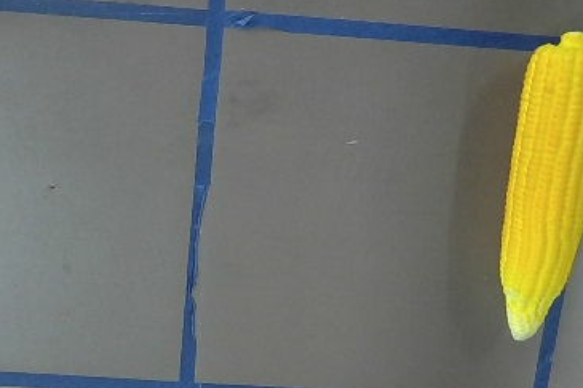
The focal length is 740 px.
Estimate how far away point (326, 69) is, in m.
0.45
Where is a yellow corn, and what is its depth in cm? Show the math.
Pixel: (567, 102)
Edge pixels: (519, 339), (581, 33)
Apparent size = √((581 - 519)² + (339 - 33)²) = 312 px
True size ≈ 18.8 cm
Depth = focal length · true size / apparent size = 740 · 18.8 / 312 = 44.6 cm
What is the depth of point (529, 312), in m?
0.46
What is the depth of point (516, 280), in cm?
45.1
